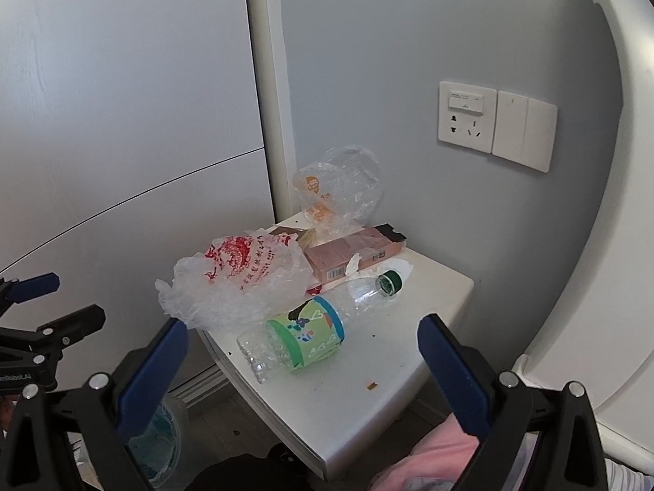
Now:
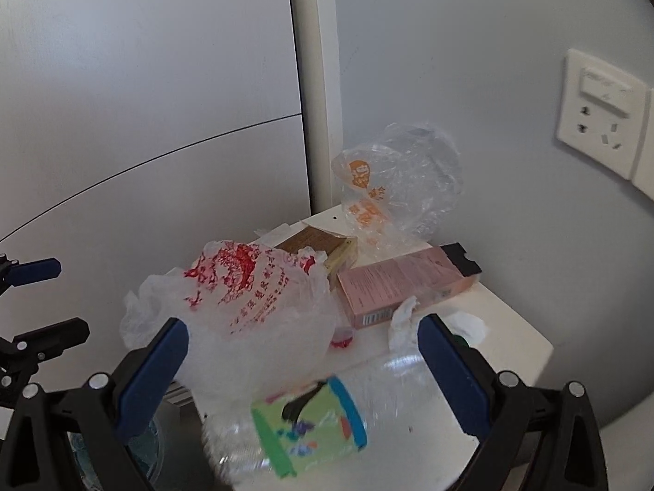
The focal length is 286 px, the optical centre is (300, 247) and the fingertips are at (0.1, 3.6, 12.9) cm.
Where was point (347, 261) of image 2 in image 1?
[310, 244]
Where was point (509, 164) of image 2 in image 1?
[411, 163]
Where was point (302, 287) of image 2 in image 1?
[284, 257]
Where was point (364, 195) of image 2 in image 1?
[316, 198]
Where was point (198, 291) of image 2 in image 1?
[215, 267]
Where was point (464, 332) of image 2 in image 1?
[395, 270]
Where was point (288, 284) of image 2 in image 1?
[274, 258]
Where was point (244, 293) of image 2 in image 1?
[244, 269]
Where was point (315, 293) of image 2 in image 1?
[293, 258]
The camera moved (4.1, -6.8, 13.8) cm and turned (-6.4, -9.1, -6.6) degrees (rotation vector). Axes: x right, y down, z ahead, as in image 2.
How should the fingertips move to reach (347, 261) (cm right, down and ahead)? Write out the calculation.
In image 1: (310, 244)
Lens distortion: small
Corrected for the turn = (310, 244) rotated by (6.4, 9.1, 6.6) degrees = (358, 215)
Disparity in y = 215 - 261 = -46 px
Pixels from centre = 215 - 247 = -32 px
Depth = (focal length * move down - pixels from centre * move ahead) / disparity = (286 * (-6.8) - (-32) * 13.8) / (-46) = (-1944.8 - (-441.6)) / (-46) = -1503.2 / (-46) = 32.7 cm
Right of the camera = (x - centre x) * depth / focal length = (347 - 300) * 32.7 / 286 = 5.4 cm
Down from the camera = (y - centre y) * depth / focal length = (261 - 247) * 32.7 / 286 = 1.6 cm
Offset = (right, down, depth) - fingertips = (5.4, 1.6, 32.7) - (0.1, 3.6, 12.9) = (5.3, -2.0, 19.8) cm
Between the fingers? no
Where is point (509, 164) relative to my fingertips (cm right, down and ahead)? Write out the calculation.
In image 1: (411, 163)
Lens distortion: too large to triangulate
Estimated depth ~ 22.4 cm
Right of the camera ~ 21.3 cm
Down from the camera ~ -8.5 cm
Offset = (right, down, depth) - fingertips = (21.3, -8.5, 22.4) - (0.1, 3.6, 12.9) = (21.2, -12.1, 9.5) cm
Between the fingers? no
